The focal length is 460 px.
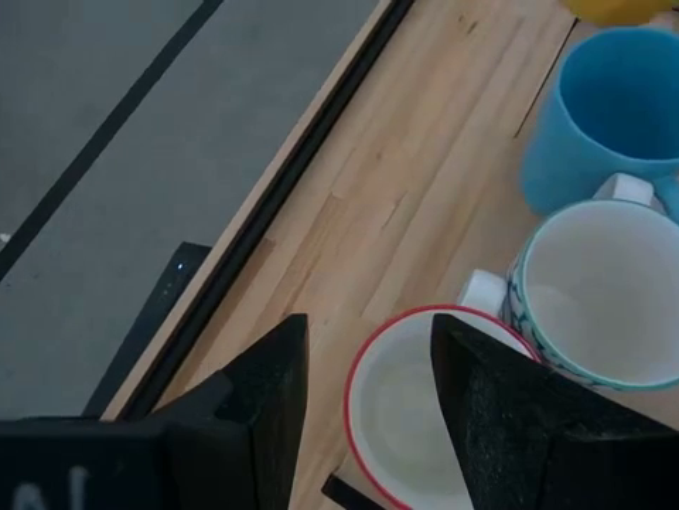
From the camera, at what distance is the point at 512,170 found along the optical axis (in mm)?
497

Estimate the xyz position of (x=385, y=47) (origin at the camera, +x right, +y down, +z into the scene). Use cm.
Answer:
(5.7, -25.7, 56.8)

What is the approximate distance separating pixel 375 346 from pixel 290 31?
5.887 feet

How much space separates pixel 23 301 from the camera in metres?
1.42

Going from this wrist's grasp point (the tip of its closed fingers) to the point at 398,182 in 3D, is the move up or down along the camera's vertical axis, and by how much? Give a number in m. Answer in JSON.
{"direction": "up", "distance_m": 0.100}

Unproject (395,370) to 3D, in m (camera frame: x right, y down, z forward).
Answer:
(0.024, 0.049, 0.194)

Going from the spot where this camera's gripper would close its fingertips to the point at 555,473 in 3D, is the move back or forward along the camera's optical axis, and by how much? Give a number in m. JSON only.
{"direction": "back", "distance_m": 0.050}

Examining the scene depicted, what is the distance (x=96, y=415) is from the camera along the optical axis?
0.76 meters

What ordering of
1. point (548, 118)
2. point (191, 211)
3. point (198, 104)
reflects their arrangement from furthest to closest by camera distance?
point (198, 104)
point (191, 211)
point (548, 118)

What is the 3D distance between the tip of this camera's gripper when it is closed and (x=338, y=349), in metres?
0.34

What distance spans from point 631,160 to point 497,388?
0.20 meters

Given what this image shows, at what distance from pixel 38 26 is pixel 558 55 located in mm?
2111

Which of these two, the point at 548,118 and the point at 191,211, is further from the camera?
the point at 191,211

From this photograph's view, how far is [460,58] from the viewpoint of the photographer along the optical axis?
553 mm

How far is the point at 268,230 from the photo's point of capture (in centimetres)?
49.3

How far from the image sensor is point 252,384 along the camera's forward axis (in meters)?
0.07

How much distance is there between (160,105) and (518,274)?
1.72 m

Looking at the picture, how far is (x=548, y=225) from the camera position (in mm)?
206

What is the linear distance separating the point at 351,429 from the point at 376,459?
0.58 inches

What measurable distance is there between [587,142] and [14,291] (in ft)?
5.52

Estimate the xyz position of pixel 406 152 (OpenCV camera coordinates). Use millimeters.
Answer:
(75, -115, 514)

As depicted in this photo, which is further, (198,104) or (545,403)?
(198,104)

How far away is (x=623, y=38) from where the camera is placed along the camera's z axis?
0.835 ft

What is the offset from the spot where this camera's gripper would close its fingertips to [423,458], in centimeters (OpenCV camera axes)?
(2.6, 6.4, 7.8)

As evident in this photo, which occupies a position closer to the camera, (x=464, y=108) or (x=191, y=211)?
(x=464, y=108)

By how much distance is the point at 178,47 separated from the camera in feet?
5.77

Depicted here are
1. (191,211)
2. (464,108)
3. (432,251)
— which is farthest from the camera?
(191,211)
